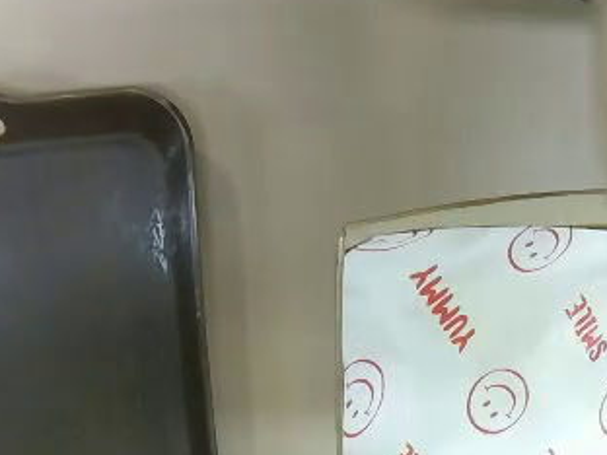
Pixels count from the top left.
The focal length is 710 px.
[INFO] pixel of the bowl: Not in view
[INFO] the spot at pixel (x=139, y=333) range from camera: 35.9 cm
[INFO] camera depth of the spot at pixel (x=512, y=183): 35.2 cm
